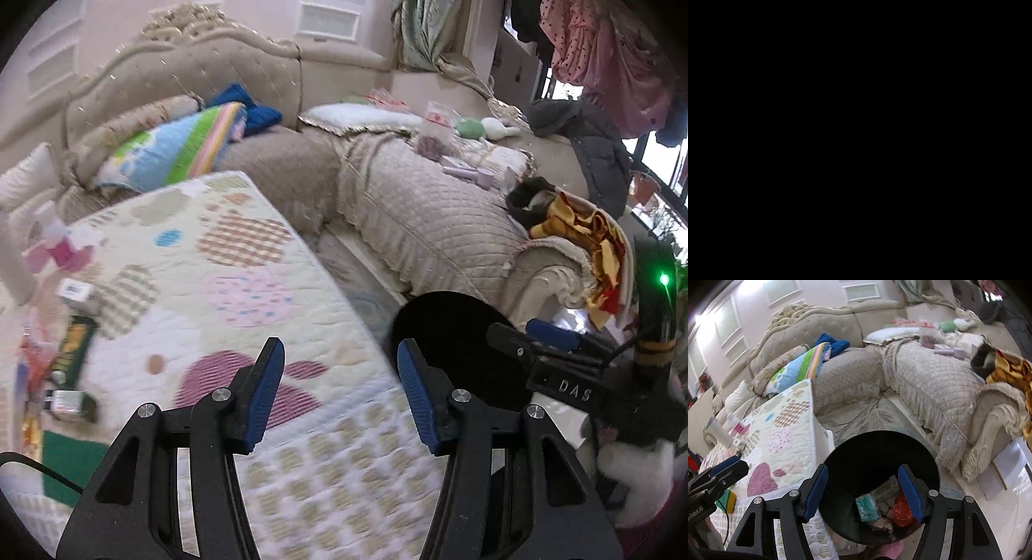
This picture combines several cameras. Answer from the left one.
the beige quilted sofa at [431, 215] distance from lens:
785 mm.
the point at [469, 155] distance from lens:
952 mm.
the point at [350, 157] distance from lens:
1092 mm.
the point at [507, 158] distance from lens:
881 mm.
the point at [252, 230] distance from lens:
348 mm.
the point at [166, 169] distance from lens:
723 mm.
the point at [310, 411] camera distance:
191 mm.
